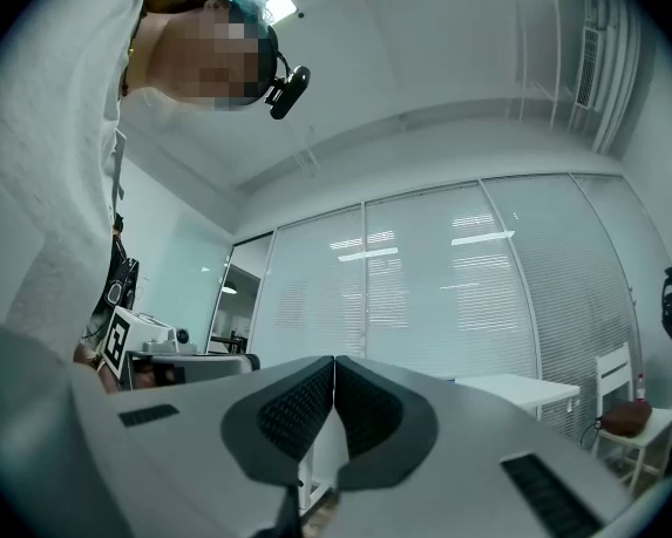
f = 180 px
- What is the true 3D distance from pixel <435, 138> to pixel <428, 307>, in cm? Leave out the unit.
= 189.6
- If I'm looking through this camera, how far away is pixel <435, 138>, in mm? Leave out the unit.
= 1585
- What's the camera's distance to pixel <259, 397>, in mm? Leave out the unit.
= 61
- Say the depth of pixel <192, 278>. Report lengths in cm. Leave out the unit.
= 180.9
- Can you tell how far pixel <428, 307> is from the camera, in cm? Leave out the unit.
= 104.4
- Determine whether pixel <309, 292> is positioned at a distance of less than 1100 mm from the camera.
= nope
